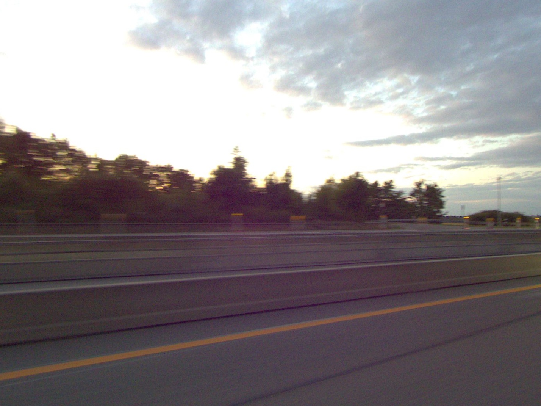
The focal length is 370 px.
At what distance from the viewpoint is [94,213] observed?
2978 cm

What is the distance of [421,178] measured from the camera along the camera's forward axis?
67.1 meters

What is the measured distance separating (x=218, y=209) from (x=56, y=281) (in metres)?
28.8

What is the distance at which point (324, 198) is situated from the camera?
44.9 meters

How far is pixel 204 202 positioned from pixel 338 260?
86.8 ft

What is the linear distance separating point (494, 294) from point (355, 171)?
145 feet

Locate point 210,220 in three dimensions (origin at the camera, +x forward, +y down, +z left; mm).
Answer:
(34660, 1605, 5617)

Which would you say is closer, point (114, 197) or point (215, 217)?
point (114, 197)

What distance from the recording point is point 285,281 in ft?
18.6

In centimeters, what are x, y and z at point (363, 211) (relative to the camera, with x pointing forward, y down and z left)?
(5008, 108, -1244)

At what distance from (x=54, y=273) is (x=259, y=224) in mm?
26410

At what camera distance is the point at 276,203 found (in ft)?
138

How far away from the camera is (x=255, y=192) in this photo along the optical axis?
44526mm

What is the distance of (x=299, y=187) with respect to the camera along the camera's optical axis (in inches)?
1906

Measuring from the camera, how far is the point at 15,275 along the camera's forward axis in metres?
7.69

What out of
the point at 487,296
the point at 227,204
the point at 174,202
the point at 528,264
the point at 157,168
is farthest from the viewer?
the point at 157,168

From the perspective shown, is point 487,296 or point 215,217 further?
point 215,217

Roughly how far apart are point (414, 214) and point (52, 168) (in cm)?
5629

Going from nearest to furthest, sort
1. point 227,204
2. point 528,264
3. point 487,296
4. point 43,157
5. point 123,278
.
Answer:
point 487,296
point 123,278
point 528,264
point 227,204
point 43,157

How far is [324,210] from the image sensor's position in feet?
150

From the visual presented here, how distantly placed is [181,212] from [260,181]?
10.9 m

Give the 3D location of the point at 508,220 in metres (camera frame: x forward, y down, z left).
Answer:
(67.11, 2.93, -42.20)

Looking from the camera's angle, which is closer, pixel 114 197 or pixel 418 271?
pixel 418 271
